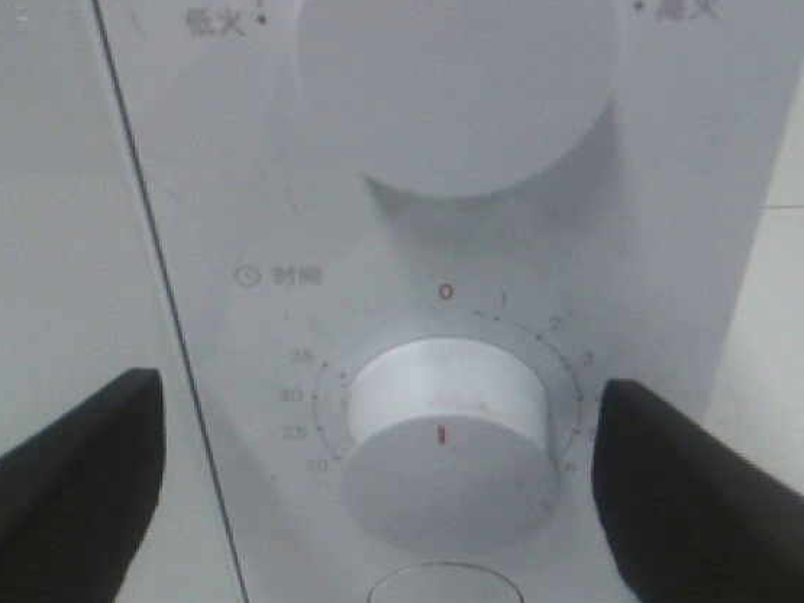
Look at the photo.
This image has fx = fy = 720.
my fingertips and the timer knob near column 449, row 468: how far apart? approx 12 mm
